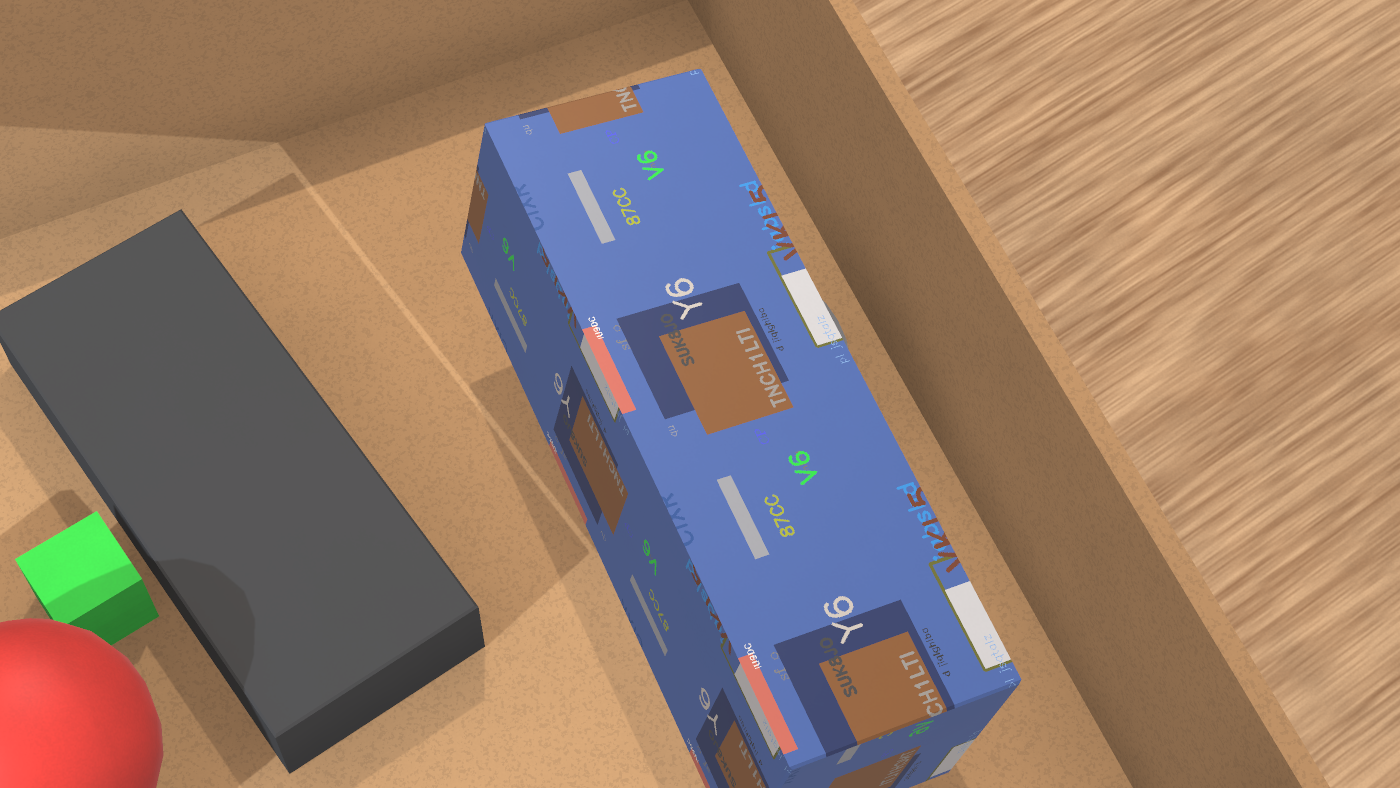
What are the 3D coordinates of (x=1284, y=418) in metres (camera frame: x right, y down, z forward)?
(0.196, 0.008, 0.786)

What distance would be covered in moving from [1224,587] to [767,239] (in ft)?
0.644

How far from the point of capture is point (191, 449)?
73.4 centimetres

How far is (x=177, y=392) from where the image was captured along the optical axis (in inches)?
29.28

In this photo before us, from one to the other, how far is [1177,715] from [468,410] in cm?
25.7

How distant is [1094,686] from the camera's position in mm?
718

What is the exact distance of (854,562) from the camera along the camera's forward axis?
2.100 ft

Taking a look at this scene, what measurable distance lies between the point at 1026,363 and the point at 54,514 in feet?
1.044

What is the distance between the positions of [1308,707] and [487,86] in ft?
1.169

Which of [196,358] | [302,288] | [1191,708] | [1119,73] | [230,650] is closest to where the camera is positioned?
[1191,708]

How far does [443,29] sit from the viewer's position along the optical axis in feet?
2.681

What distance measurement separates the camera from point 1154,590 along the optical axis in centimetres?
64.3

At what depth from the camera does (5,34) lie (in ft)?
2.384

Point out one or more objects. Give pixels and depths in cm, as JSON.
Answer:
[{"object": "block", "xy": [88, 581], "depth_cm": 71.6}]

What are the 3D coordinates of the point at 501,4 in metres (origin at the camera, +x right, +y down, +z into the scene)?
(-0.069, -0.136, 0.819)

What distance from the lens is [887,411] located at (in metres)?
0.781

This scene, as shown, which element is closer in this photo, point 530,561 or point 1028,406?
point 1028,406

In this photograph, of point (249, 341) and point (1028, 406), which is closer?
point (1028, 406)
